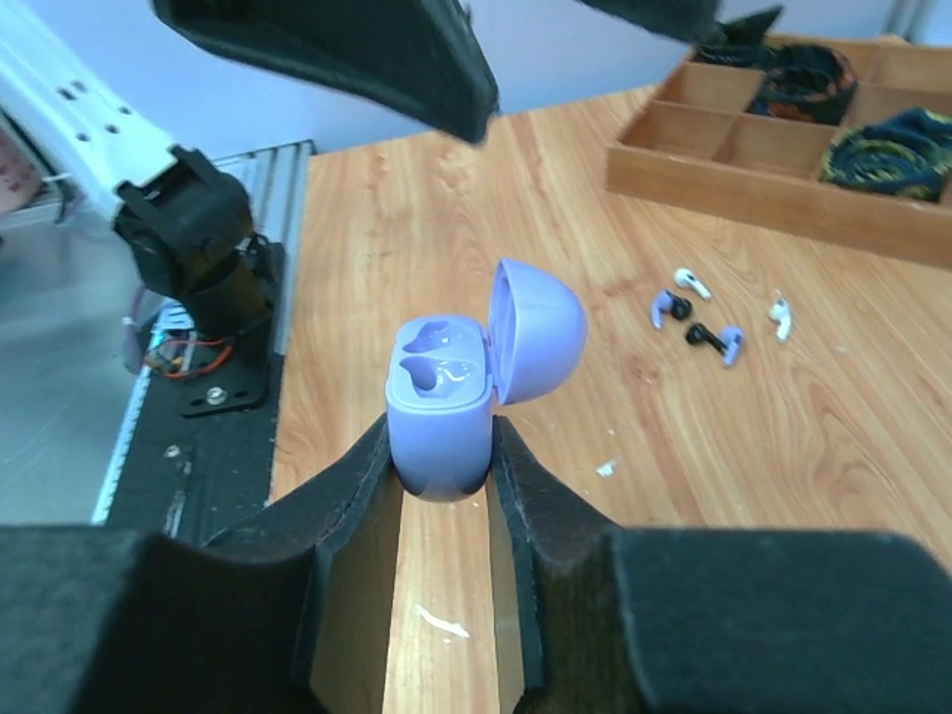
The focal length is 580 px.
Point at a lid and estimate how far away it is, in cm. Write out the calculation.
Location: (537, 316)
Endpoints: (537, 269), (537, 396)
Size in pixels = 396 − 269 = 127 px
Actual size ≈ 2.4 cm
Depth = focal length × actual size / size in pixels = 580 × 2.4 / 127 = 11.0 cm
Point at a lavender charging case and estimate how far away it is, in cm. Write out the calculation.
Location: (451, 363)
Endpoints: (394, 465), (546, 274)
Size in pixels = √((546 − 394)² + (465 − 274)²) = 244 px
Actual size ≈ 4.7 cm
Depth = focal length × actual size / size in pixels = 580 × 4.7 / 244 = 11.2 cm
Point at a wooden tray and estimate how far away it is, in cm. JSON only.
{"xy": [765, 159], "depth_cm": 53.0}
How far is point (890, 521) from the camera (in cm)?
32.3
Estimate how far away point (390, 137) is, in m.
0.725
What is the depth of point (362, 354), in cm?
46.9
